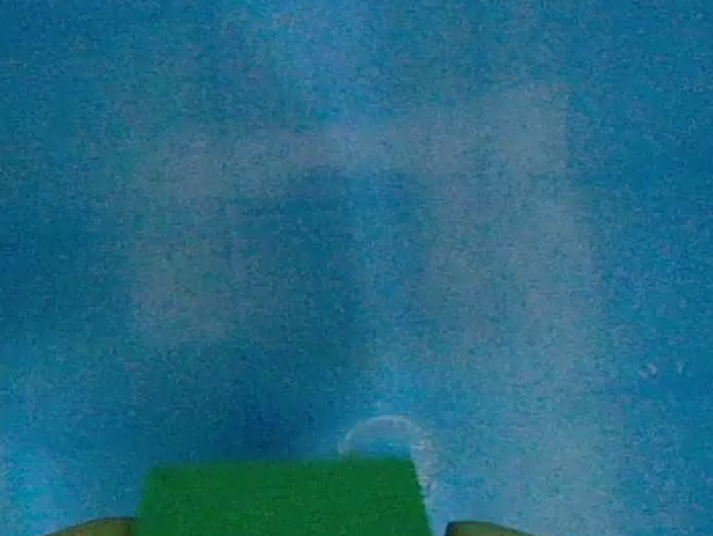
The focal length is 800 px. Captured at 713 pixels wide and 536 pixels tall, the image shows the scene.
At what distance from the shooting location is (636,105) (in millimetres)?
127

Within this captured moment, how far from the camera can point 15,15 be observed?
0.12 meters

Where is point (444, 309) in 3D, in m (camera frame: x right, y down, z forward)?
(0.014, 0.007, 0.128)

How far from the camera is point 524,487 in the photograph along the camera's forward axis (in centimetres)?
13.0

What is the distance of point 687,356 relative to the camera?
0.13 meters

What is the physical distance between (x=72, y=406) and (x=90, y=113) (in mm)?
48

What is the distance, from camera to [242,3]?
0.12 meters

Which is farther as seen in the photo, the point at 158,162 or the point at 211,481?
the point at 158,162

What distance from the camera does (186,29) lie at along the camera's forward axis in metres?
0.12

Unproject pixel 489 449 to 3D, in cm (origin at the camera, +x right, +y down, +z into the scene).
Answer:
(2.1, 2.9, 12.9)

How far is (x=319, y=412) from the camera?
0.421 feet

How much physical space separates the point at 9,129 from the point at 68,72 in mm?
14

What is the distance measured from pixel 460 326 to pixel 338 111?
3.9 centimetres

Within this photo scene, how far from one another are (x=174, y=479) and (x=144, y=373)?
0.04 m

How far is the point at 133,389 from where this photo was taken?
0.13 metres

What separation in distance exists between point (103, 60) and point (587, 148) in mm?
78

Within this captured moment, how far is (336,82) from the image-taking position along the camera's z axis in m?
0.13

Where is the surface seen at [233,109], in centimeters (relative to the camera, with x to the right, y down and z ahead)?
(-2.0, -2.5, 12.6)
